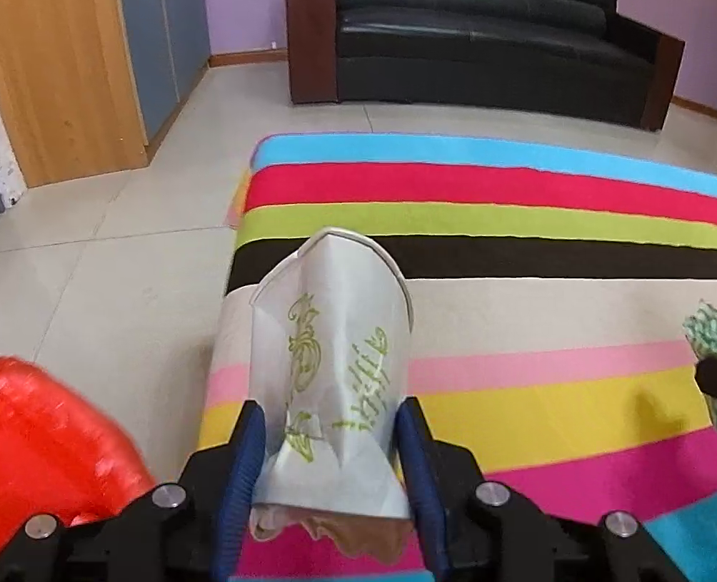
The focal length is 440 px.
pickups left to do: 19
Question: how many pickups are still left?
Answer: there are 19 pickups left to do.

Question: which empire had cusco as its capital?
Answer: the inca empire

Question: Looking at this photo, what's the depth of the crumpled white paper cup seen at (334,364)?
Answer: 10.2cm.

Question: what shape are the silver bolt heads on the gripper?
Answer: round

Question: I'd like the distance from the camera to the black leather sofa seen at (477,22).
Answer: 150.9cm.

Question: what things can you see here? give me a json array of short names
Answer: ["white item with green print", "gripper jaws", "striped cloth", "black sofa", "wooden panel", "shiny red object", "green plant-like item"]

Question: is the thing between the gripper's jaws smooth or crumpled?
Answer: crumpled

